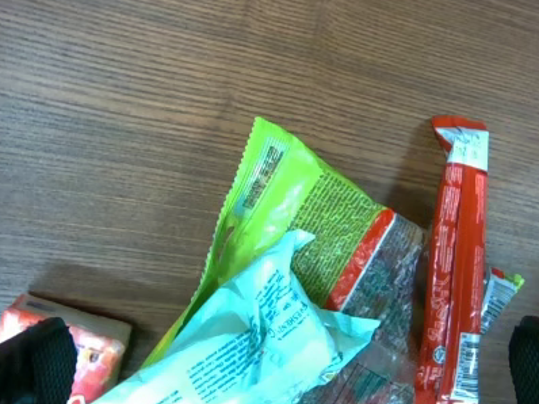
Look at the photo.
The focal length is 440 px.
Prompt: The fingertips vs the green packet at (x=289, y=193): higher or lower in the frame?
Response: Lower.

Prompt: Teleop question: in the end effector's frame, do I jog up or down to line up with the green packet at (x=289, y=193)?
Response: Down.

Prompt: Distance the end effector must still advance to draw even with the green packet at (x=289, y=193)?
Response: 4.6 in forward.

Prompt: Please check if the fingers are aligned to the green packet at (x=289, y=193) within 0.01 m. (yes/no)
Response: No

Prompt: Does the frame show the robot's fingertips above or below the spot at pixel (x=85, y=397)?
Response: Above.

